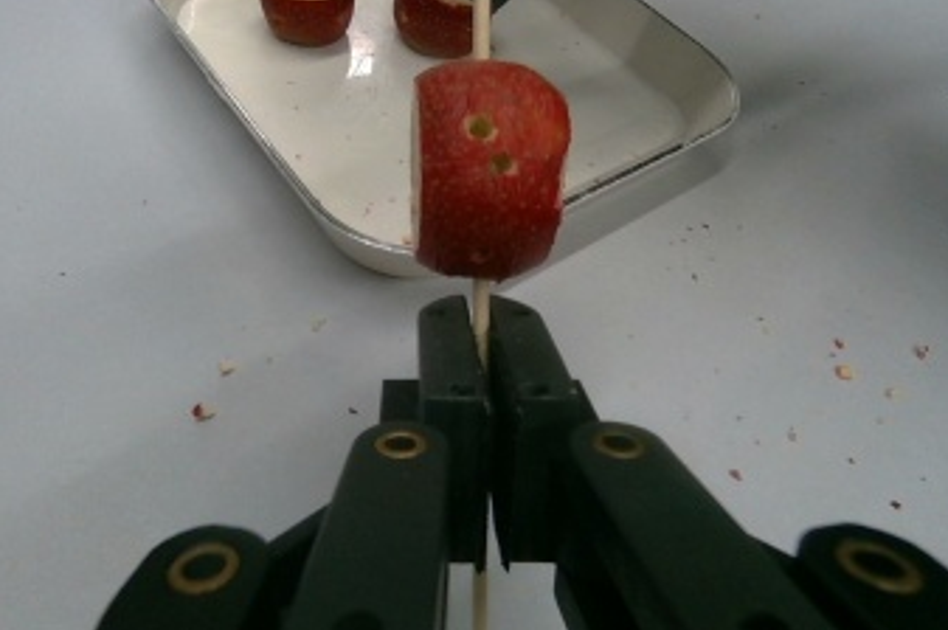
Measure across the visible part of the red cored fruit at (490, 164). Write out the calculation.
Physical size ≈ 2.6 cm
Edges: (490, 60), (490, 277)
Apparent size = 277 - 60 = 217 px
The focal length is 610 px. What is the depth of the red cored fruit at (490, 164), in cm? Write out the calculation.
Distance from the camera = focal length · physical size / apparent size = 610 · 2.6 / 217 = 7.3 cm
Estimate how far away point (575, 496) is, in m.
0.07
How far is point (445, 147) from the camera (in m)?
0.07
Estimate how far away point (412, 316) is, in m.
0.15
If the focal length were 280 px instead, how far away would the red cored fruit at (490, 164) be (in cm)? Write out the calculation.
Distance from the camera = focal length · physical size / apparent size = 280 · 2.6 / 217 = 3.4 cm
